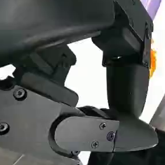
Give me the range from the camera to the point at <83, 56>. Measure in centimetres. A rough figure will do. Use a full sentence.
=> The image puts the point at <83, 56> at a depth of 33 centimeters.
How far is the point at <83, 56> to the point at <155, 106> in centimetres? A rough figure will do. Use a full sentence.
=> Taking depth into account, the point at <83, 56> and the point at <155, 106> are 49 centimeters apart.
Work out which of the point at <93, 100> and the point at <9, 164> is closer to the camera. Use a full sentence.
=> When the point at <93, 100> and the point at <9, 164> are compared by distance to the camera, the closer is the point at <93, 100>.
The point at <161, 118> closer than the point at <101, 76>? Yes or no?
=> no
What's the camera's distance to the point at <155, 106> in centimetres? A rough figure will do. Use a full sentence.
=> From the viewpoint of this photo, the point at <155, 106> is 74 centimeters away.
